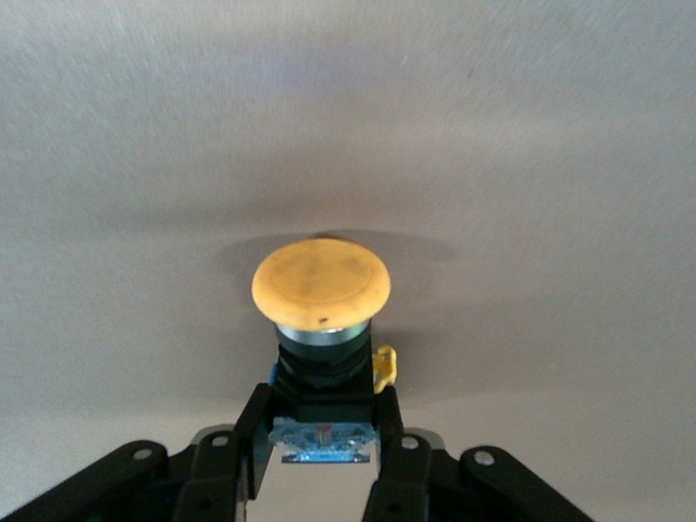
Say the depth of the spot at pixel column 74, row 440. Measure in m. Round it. It's 0.19 meters away.
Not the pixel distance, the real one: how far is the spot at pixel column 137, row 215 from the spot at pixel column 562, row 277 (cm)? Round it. Just about 14 centimeters.
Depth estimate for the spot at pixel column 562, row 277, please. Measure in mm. About 141 millimeters from the camera.
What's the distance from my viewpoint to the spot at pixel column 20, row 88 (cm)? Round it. Roughly 12 centimeters from the viewpoint.
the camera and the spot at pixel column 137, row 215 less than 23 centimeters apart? Yes
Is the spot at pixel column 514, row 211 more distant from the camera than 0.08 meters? Yes
